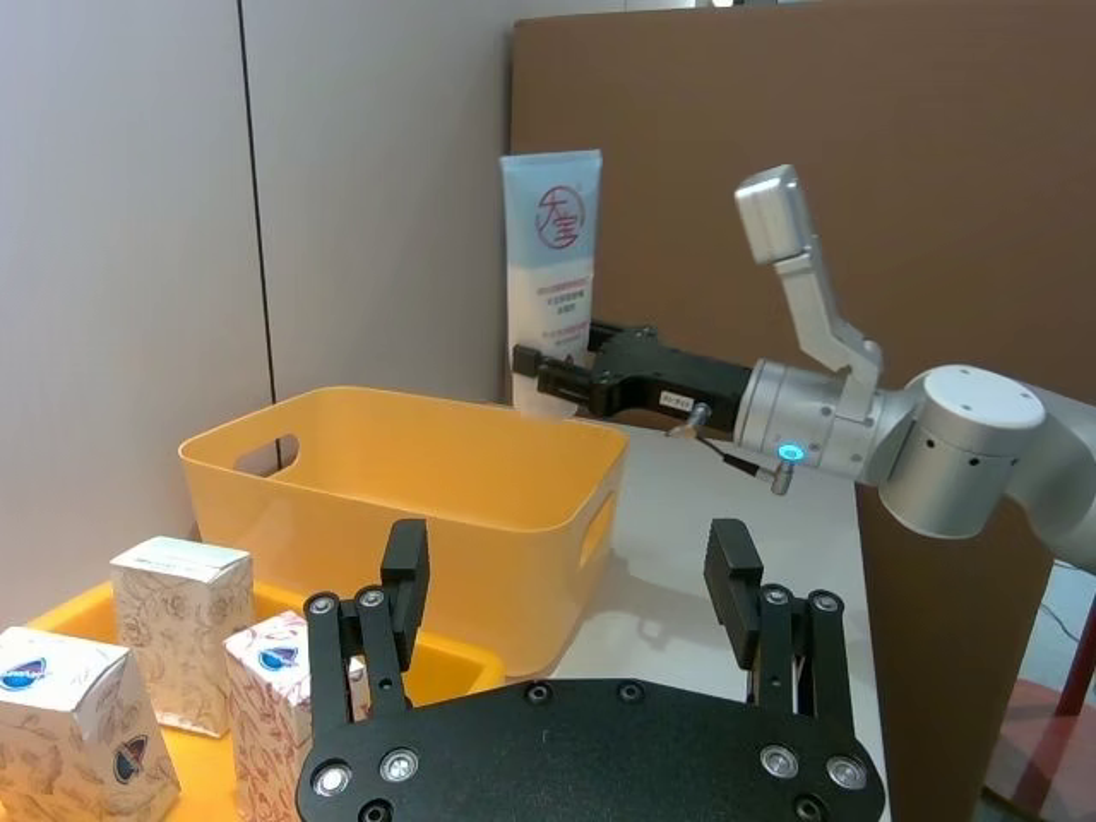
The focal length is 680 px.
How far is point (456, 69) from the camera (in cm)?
76.7
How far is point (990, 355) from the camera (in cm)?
72.1
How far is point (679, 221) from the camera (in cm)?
82.6
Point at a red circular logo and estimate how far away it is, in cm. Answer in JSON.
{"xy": [560, 209], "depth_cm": 41.5}
